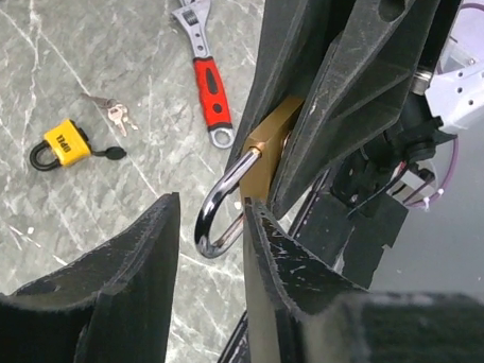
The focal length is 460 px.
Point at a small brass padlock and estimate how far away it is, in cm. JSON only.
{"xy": [67, 141], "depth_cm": 52.5}
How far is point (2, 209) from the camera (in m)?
0.506
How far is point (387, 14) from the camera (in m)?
0.151
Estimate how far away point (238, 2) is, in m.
0.700
